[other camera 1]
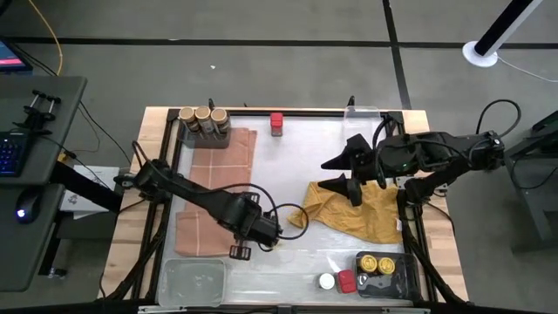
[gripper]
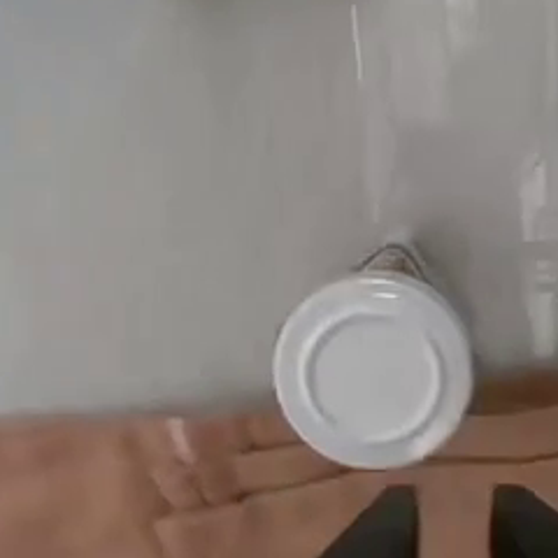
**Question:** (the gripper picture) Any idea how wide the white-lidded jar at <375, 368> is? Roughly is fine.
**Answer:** around 45 millimetres

